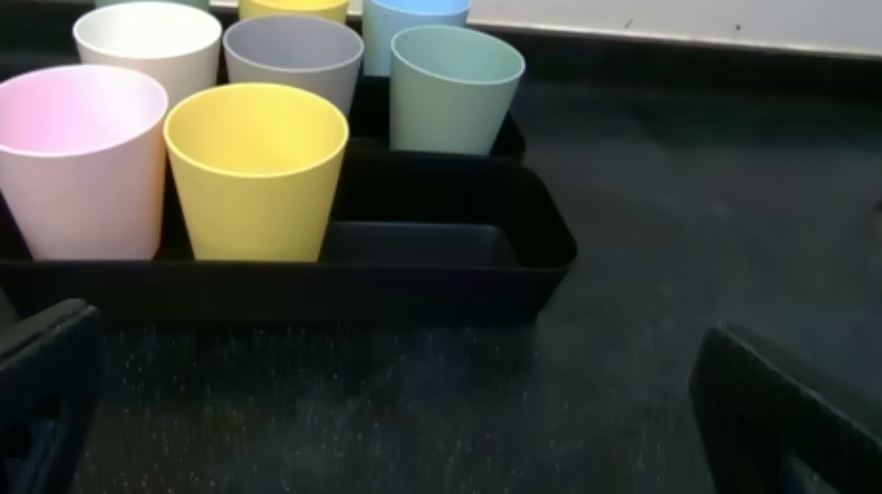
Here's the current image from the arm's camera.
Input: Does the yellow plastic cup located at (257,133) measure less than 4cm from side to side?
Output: no
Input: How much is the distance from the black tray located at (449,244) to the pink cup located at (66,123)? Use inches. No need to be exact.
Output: I get 8in.
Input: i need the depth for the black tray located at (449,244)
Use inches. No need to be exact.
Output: Approximately 14in.
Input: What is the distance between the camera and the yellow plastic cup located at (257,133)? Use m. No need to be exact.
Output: 0.31m from the camera.
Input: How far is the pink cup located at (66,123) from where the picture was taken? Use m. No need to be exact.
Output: 0.30m.
